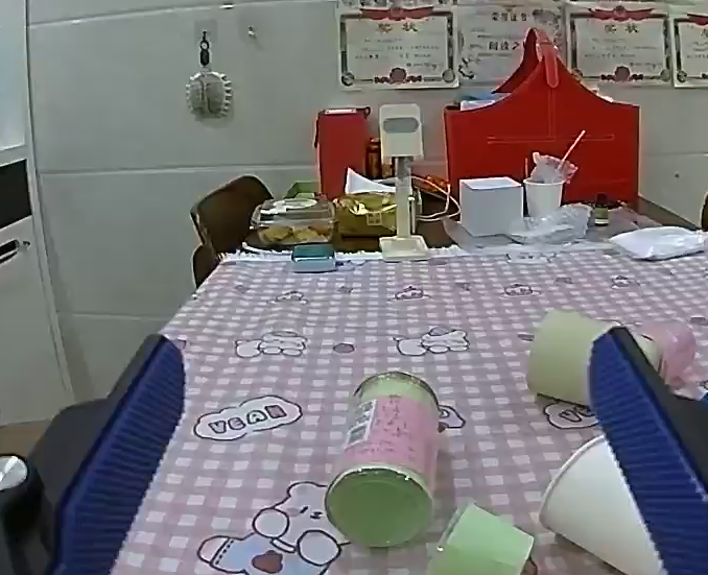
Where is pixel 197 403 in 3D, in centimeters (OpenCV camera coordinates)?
(-14.5, 11.2, 58.9)

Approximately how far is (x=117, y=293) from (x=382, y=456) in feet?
4.656

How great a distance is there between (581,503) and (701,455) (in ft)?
0.987

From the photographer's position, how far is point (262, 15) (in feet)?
4.594

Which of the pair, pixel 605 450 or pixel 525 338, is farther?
pixel 525 338

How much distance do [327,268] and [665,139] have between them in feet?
3.254

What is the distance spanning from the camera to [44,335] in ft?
5.329

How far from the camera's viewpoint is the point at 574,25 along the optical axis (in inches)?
53.63

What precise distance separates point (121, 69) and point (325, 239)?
77.1cm

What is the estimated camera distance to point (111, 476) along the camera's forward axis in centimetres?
9.0

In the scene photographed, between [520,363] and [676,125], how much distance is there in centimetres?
110.7

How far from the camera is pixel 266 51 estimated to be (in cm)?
142.8

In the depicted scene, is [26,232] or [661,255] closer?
[661,255]

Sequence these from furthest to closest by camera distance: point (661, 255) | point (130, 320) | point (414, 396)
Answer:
point (130, 320), point (661, 255), point (414, 396)

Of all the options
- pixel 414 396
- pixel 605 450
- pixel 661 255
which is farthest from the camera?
pixel 661 255

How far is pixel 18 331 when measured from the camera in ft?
4.894

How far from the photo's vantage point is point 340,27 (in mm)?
1400

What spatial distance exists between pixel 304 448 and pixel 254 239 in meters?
0.662

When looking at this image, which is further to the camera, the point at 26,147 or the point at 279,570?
the point at 26,147

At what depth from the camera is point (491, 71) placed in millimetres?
1411

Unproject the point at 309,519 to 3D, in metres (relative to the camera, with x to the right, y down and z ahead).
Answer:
(-0.032, 0.163, 0.431)

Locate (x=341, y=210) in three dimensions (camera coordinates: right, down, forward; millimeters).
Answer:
(-21, -134, 1119)

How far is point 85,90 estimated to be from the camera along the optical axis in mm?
1480
